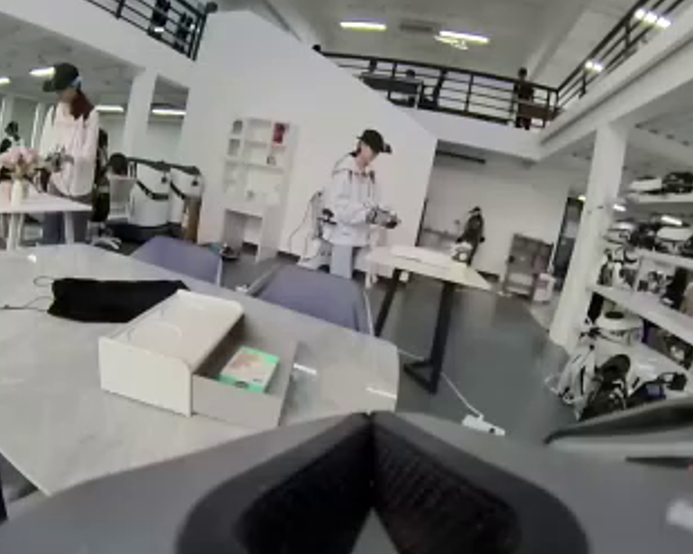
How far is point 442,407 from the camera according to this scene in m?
1.844

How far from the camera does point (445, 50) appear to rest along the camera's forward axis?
15.994 feet

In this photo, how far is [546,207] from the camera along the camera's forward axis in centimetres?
521.9

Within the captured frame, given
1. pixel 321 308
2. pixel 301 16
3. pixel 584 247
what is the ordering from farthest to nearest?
pixel 301 16 > pixel 584 247 > pixel 321 308

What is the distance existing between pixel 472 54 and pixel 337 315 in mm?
5906

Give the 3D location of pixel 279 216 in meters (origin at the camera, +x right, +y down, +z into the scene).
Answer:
(-0.876, -0.782, 4.299)

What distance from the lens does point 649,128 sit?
2.656 meters

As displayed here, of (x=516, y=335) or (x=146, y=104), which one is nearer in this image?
(x=516, y=335)

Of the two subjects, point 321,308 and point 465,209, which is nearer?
point 321,308

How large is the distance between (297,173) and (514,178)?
144.13 inches

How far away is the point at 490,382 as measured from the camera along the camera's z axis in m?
2.233

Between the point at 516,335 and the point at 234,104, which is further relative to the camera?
the point at 234,104

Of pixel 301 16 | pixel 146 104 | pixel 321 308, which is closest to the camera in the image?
pixel 321 308

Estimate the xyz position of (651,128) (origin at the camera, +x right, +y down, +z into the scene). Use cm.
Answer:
(327.2, -154.3, 264.9)

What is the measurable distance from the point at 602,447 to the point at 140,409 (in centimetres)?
48.9

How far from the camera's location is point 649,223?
2052mm

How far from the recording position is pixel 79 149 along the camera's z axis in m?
1.690

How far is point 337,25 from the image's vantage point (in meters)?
5.048

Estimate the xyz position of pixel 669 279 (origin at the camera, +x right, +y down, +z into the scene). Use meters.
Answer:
(2.967, 0.072, 2.388)

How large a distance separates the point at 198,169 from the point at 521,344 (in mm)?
4457

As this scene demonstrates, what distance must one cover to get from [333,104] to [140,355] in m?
4.359

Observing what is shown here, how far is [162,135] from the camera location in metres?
4.587

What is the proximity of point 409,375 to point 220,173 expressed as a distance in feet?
11.909
